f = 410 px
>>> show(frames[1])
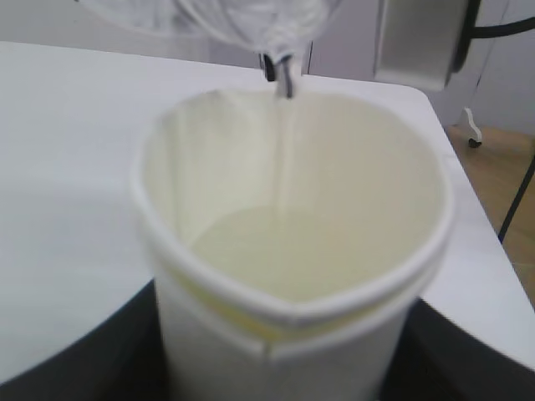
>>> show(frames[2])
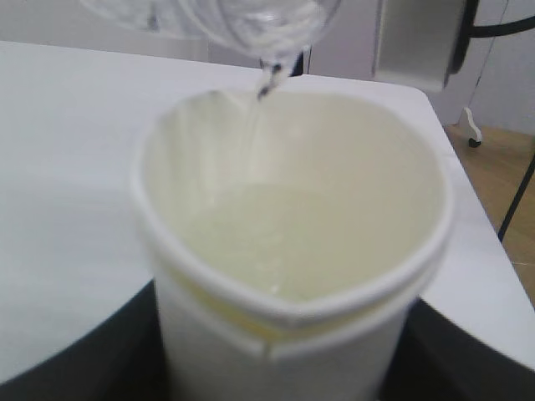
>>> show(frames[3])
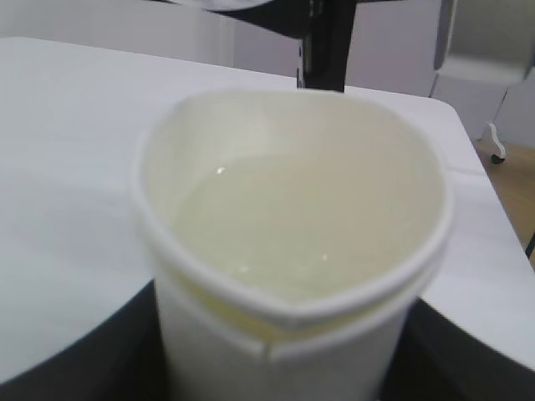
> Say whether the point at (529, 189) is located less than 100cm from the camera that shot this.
no
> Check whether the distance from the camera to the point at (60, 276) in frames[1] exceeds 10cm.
yes
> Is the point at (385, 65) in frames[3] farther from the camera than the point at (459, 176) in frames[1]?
yes
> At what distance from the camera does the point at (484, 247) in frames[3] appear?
28.6cm
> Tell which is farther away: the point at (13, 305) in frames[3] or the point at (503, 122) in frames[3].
the point at (503, 122) in frames[3]
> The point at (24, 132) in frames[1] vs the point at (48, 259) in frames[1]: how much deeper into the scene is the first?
11.6cm
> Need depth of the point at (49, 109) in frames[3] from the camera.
39.4cm
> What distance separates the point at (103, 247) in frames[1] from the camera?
25.2cm
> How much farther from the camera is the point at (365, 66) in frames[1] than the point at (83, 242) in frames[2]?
143.5cm
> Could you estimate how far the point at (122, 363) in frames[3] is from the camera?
6.9cm
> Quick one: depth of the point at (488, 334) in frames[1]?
22.1cm
